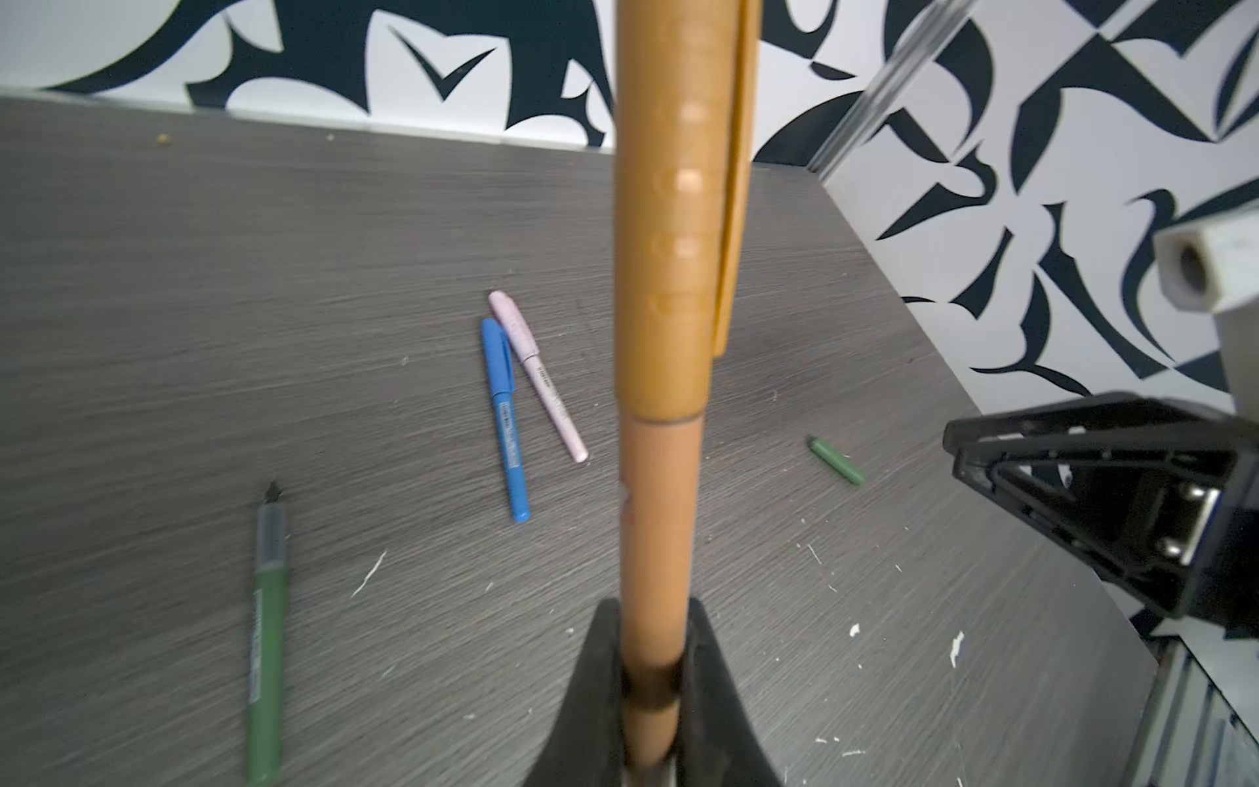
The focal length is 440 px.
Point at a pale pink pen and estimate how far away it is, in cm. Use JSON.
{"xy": [505, 309], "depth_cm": 33.7}
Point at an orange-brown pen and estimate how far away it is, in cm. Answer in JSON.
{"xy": [688, 44], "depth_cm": 4.1}
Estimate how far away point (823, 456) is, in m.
0.41
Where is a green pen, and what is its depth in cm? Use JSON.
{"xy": [819, 446], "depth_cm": 41.3}
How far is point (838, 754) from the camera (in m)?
0.29
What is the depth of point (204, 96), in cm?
33.5
